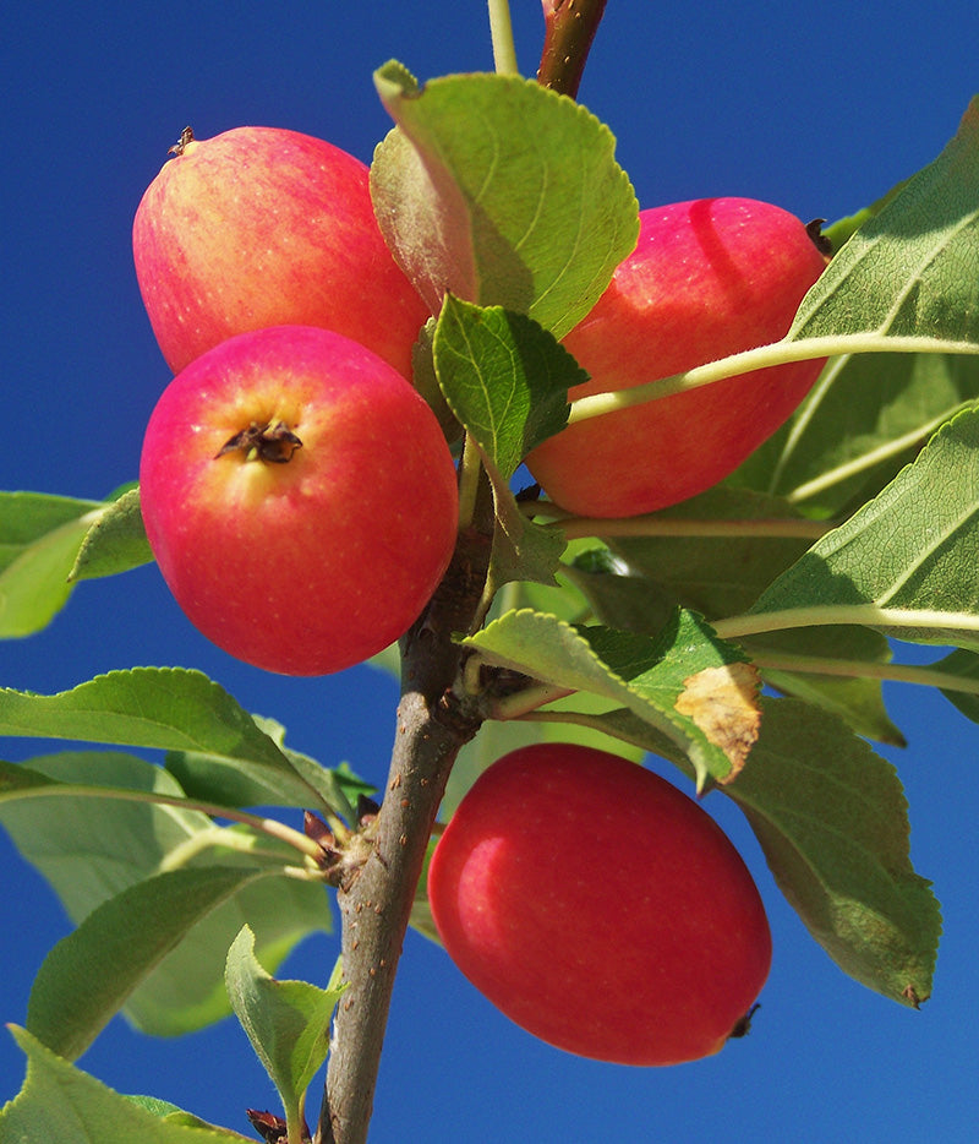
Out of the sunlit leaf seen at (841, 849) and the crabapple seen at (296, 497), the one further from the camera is the sunlit leaf.
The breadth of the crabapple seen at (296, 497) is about 0.032 meters.
